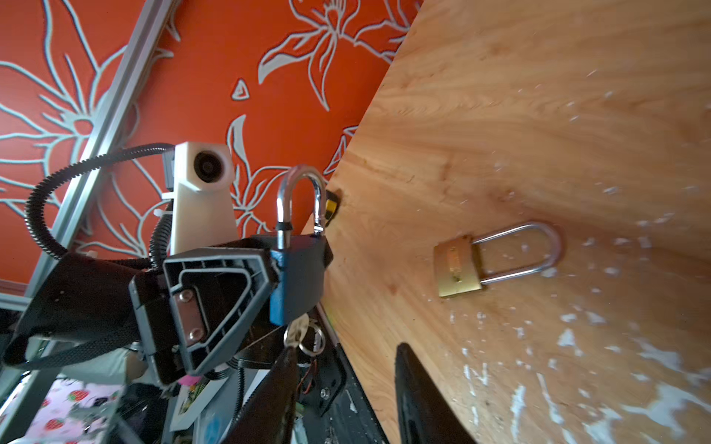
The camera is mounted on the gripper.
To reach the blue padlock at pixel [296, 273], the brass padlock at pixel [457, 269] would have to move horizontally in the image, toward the left.
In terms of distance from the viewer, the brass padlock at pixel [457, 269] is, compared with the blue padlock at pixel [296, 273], farther.
